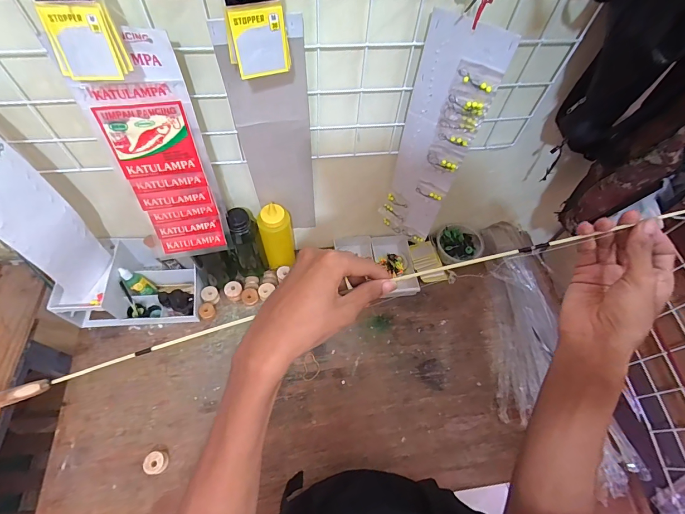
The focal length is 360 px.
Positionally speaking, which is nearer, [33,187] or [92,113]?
[92,113]

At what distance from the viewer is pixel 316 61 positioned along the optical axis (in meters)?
0.440

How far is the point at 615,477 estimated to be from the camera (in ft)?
1.922

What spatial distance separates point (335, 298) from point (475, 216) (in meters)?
0.589

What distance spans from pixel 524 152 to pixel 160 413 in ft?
2.591

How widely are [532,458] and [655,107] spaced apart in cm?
43.8

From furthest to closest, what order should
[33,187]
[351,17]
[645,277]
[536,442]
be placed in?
1. [33,187]
2. [351,17]
3. [536,442]
4. [645,277]

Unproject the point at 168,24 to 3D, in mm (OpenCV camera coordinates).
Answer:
(-192, -256, 395)

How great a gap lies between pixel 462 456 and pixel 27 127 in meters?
0.829

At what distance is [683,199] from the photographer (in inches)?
18.78

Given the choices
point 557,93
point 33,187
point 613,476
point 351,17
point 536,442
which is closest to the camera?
point 536,442

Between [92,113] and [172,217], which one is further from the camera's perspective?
[172,217]

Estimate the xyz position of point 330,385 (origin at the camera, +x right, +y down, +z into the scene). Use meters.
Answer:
(-0.023, 0.241, 0.670)

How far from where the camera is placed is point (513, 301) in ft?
2.452

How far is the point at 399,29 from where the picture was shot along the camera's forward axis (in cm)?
43.0

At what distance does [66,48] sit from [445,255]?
68.0cm

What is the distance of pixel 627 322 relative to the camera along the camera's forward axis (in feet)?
0.979

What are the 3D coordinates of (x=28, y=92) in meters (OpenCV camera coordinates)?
(-0.381, -0.199, 0.435)

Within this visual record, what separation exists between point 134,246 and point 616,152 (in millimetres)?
879

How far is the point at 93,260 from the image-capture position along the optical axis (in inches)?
25.15

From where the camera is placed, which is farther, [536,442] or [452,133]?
[452,133]

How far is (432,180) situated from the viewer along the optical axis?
56.7cm

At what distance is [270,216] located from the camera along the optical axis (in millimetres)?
632
